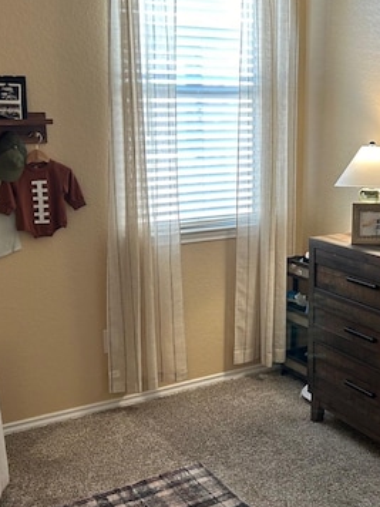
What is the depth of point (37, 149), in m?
3.092
